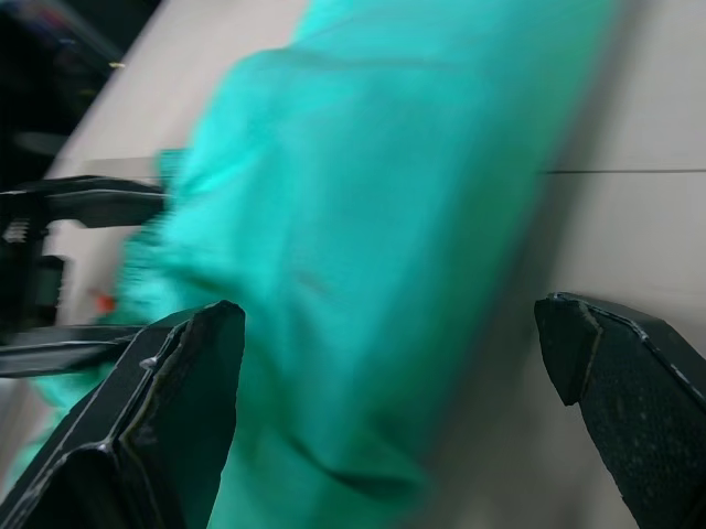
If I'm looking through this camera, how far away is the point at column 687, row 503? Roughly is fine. Looks like 61 millimeters.
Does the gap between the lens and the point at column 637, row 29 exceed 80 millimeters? yes
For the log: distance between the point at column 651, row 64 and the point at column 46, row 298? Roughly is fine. My estimate is 238 millimeters.
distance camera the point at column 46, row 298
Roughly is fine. 190 millimeters, roughly.
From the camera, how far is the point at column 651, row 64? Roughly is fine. 113 millimeters.
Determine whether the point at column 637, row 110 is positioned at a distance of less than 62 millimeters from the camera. no
